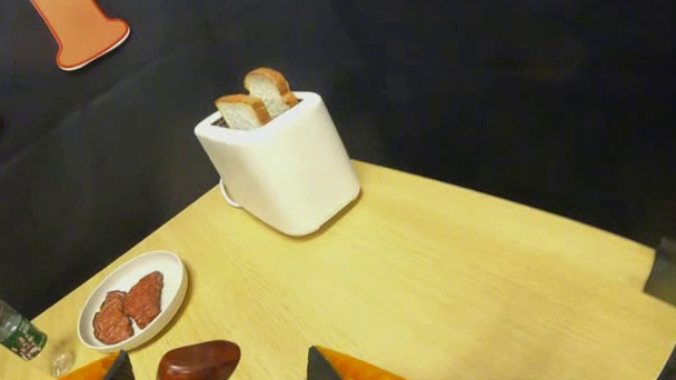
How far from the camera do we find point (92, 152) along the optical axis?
1.858 feet

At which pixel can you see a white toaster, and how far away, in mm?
(281, 163), 376 mm

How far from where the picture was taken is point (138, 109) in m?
0.607

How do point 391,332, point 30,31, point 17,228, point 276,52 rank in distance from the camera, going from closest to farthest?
1. point 391,332
2. point 30,31
3. point 17,228
4. point 276,52

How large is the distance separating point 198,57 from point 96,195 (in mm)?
393

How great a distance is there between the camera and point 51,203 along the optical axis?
20.86 inches

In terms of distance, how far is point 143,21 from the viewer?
22.24 inches

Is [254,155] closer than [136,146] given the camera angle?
Yes

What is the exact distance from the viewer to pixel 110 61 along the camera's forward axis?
545mm

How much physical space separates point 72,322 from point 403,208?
0.557 m

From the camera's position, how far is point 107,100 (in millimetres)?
561

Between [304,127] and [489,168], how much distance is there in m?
0.589

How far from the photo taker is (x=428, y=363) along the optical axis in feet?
0.812

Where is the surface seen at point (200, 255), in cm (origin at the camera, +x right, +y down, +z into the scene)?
(-19.8, 11.0, 48.8)

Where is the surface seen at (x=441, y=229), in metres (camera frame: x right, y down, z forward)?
(0.113, 0.045, 0.367)

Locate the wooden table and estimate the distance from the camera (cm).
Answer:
[476, 302], 28.1 cm

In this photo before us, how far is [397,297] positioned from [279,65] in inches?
25.22

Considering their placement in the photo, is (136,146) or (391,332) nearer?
(391,332)

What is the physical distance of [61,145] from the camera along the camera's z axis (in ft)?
1.708
